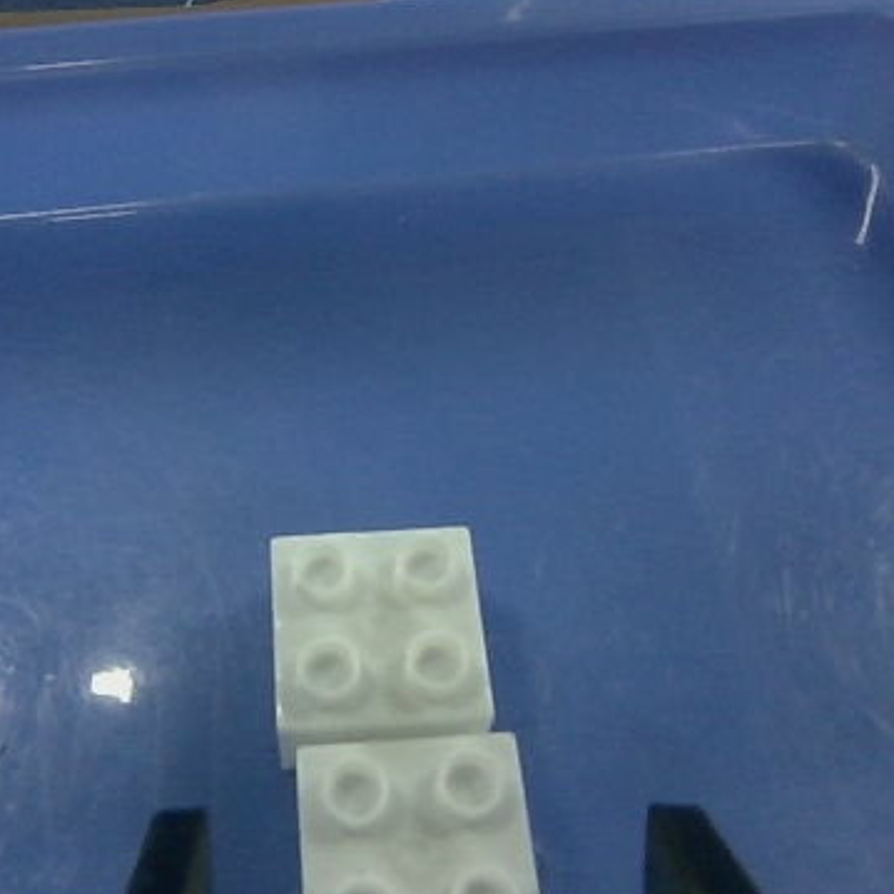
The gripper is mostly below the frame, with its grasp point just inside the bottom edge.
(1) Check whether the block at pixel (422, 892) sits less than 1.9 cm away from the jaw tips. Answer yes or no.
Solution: Yes
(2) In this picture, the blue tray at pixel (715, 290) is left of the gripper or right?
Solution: Right
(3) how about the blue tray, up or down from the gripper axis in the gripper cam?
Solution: Up
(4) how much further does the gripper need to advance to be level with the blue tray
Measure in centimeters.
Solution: Approximately 10.3 cm
